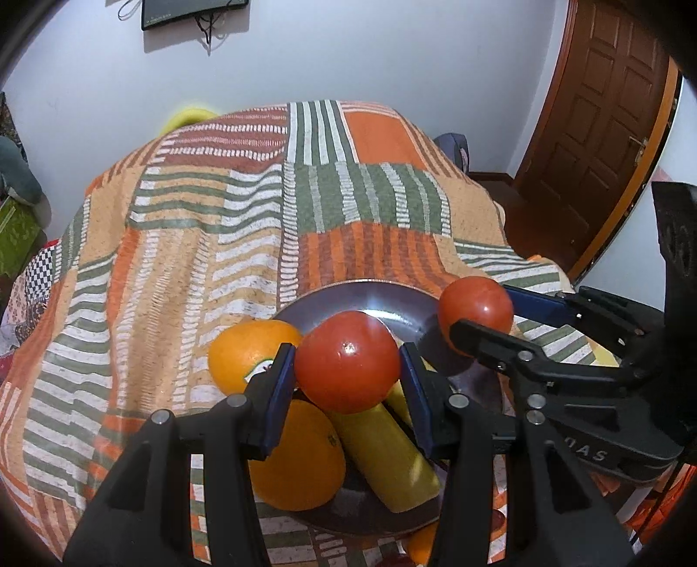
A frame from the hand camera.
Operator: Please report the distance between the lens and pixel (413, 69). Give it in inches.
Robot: approx. 37.4 in
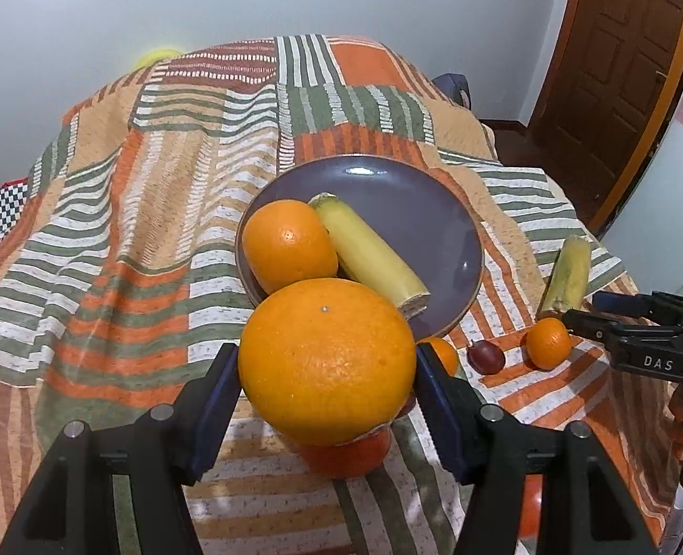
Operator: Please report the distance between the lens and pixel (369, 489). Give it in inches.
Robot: approx. 5.6 in
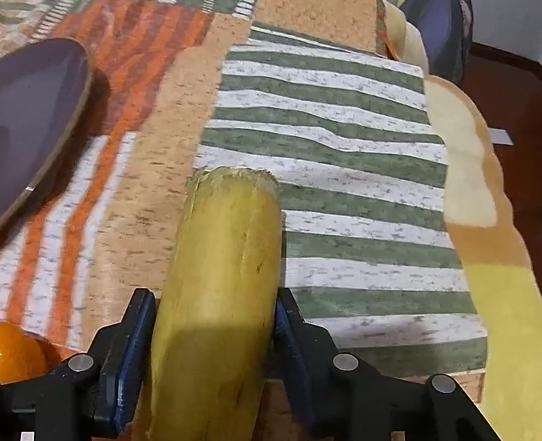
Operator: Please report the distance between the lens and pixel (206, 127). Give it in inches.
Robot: approx. 6.3 in
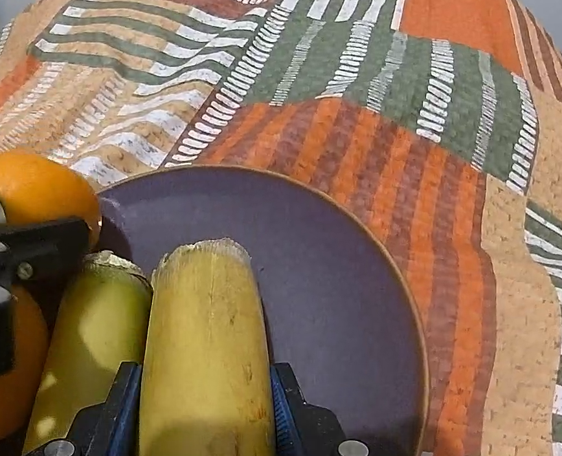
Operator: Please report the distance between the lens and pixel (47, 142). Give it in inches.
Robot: approx. 9.3 in
